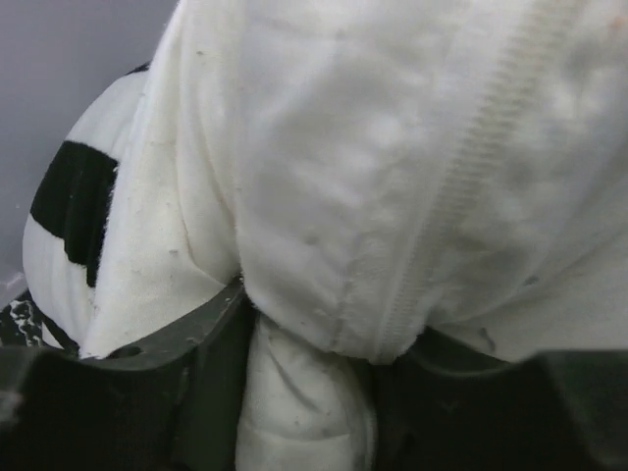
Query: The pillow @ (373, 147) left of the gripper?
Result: no
